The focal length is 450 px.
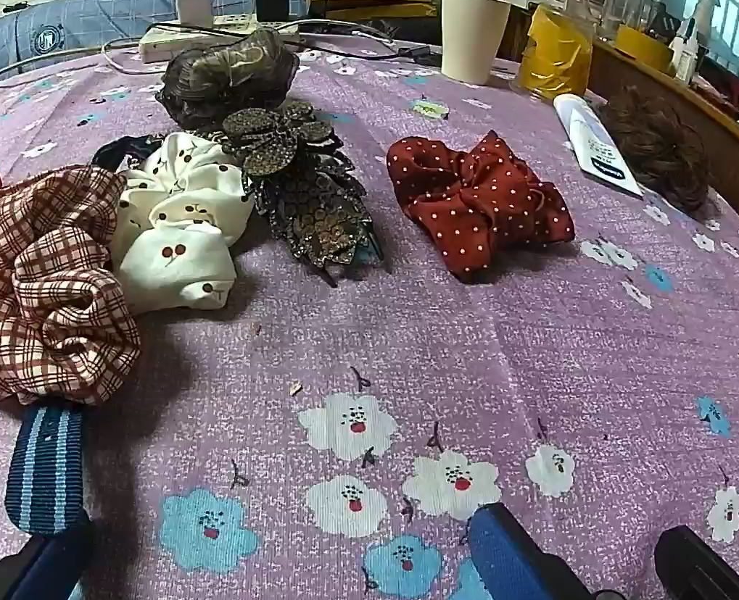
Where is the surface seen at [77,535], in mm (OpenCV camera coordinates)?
(-68, 54, 78)

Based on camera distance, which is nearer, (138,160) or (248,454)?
(248,454)

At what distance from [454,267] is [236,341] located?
0.092 metres

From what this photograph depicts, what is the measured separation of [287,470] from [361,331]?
5.8cm

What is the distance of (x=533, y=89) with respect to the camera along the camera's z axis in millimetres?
438

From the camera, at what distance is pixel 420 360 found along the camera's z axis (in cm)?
14.9

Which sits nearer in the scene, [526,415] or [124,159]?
[526,415]

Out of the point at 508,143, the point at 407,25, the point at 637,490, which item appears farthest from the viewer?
the point at 407,25

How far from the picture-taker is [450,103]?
359 mm

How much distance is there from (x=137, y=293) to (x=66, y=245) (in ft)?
0.100

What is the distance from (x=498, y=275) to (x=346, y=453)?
0.109 meters

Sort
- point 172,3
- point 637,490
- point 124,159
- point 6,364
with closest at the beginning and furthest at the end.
point 6,364
point 637,490
point 124,159
point 172,3

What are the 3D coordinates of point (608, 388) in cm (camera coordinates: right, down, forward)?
(9.5, 3.0, 15.4)

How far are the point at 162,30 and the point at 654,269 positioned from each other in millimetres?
549

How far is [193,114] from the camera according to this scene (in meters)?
0.253

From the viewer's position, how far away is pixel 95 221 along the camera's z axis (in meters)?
0.123

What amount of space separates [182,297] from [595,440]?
0.489 ft

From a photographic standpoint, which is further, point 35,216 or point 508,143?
point 508,143

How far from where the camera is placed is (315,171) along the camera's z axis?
0.167 m

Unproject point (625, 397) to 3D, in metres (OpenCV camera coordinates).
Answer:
(0.103, 0.033, 0.153)

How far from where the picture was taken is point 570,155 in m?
0.329

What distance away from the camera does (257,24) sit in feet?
1.462

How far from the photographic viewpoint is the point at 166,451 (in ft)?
0.363
